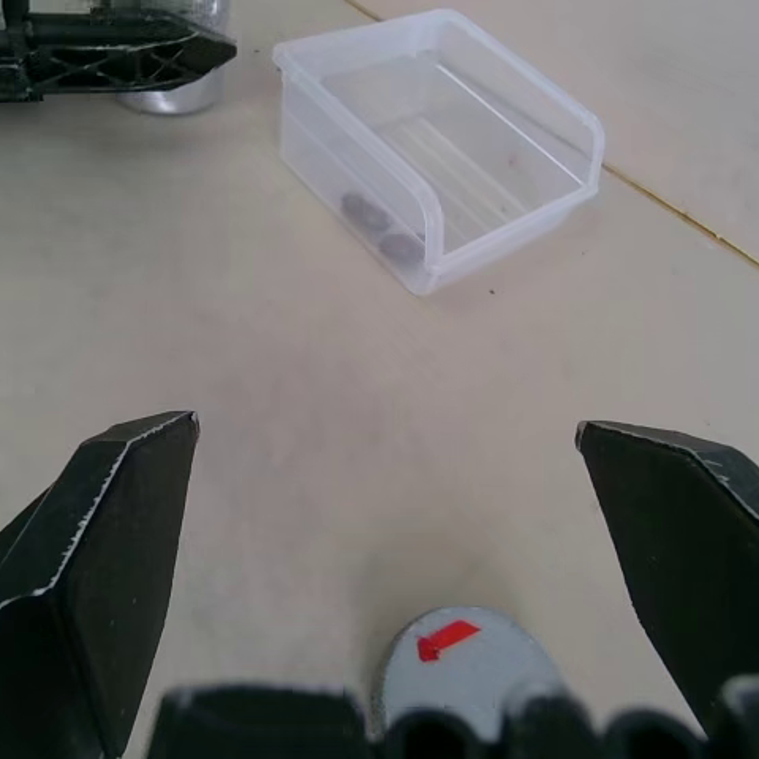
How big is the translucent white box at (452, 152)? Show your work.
Actual size ≈ 10.9 cm
Opposite edges: (338, 32), (534, 238)
Size in pixels = √((534 − 338)² + (238 − 32)²) = 284 px
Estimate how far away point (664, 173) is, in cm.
31.3
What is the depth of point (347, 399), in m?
0.200
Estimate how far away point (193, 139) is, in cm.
25.6
